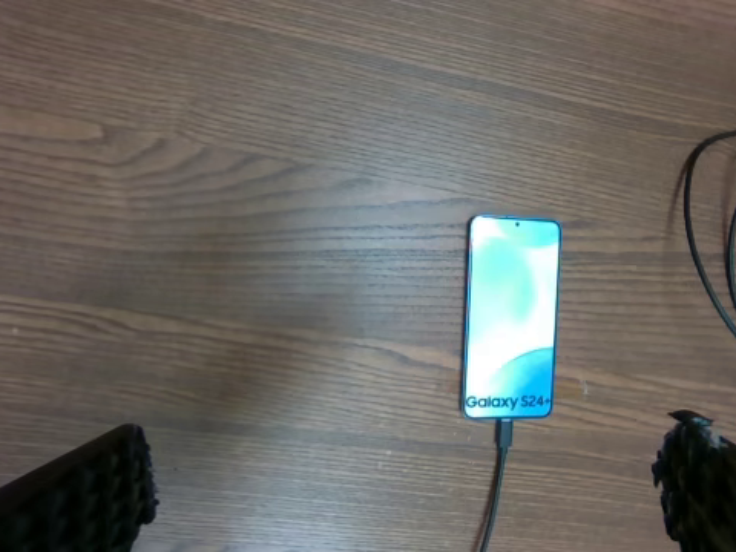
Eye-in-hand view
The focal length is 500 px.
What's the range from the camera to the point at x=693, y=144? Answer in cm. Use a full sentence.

The camera is separated from the point at x=693, y=144 by 41 centimetres.

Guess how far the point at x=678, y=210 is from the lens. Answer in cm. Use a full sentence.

In this image, the depth of the point at x=678, y=210 is roughly 41 centimetres.

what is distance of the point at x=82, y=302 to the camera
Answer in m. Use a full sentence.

The point at x=82, y=302 appears at a camera distance of 0.35 metres.

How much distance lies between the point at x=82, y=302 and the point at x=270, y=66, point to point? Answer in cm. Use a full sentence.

The estimated distance from the point at x=270, y=66 to the point at x=82, y=302 is 21 centimetres.

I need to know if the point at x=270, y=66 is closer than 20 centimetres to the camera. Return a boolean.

false

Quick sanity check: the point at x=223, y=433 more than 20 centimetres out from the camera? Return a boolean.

true

